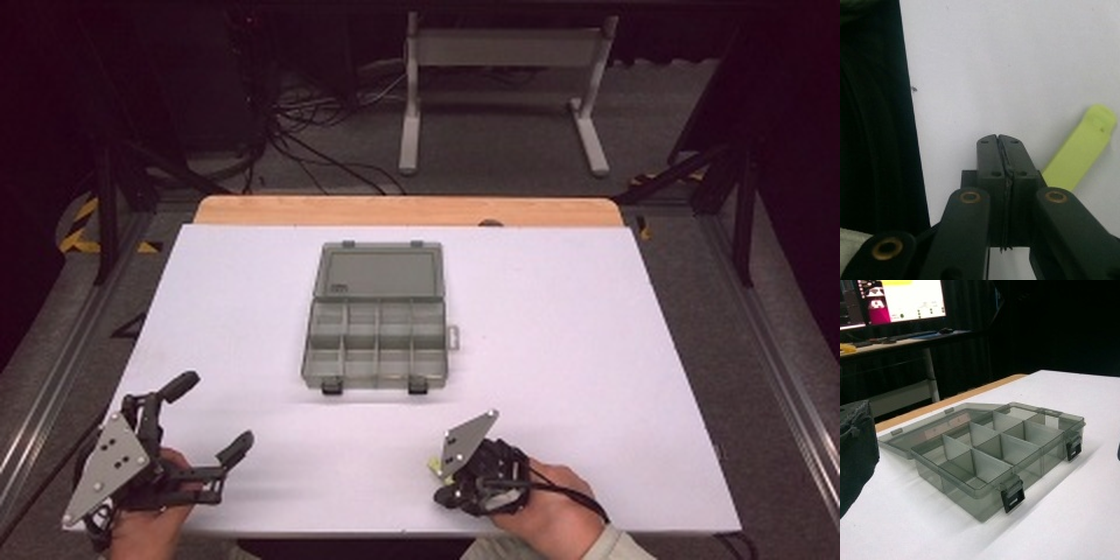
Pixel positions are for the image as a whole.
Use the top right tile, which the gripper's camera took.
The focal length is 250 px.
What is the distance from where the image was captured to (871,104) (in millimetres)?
177

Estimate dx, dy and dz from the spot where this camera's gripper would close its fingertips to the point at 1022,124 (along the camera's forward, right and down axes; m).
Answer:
(0.003, 0.013, -0.016)

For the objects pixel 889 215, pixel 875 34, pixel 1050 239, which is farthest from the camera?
pixel 875 34

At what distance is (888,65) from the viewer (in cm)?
22.4

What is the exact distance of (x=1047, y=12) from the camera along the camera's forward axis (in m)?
0.128

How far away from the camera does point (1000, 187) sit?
7.5cm

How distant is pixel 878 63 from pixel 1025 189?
0.641 feet

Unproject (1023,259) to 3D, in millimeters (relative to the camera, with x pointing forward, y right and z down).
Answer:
(88, 15, 42)

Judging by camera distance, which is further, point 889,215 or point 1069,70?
point 889,215

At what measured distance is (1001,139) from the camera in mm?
96

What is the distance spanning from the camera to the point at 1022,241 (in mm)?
79

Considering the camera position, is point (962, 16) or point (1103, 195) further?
point (962, 16)

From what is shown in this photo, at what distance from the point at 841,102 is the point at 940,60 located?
82mm

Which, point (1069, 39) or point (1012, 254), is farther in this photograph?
point (1069, 39)

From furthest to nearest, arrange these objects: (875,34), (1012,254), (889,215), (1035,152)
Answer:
1. (875,34)
2. (889,215)
3. (1035,152)
4. (1012,254)

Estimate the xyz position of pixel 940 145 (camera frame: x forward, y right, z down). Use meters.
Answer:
(0.117, -0.018, 0.002)

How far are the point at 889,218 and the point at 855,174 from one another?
3.3 centimetres

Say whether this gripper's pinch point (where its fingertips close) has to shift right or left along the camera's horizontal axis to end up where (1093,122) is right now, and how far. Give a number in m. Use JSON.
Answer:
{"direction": "right", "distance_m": 0.042}

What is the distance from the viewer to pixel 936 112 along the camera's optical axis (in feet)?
0.397

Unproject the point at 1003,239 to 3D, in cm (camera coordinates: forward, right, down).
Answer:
(7.9, 0.7, 3.1)

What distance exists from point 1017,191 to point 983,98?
5.8 cm

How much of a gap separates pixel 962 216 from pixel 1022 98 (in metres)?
0.072

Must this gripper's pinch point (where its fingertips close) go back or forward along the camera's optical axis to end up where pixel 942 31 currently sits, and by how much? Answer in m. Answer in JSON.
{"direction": "forward", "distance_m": 0.019}

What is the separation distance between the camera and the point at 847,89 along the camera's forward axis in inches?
6.89

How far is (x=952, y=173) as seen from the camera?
11.4cm

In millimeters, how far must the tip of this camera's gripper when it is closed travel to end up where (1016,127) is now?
18

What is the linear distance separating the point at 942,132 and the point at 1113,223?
8.2 cm
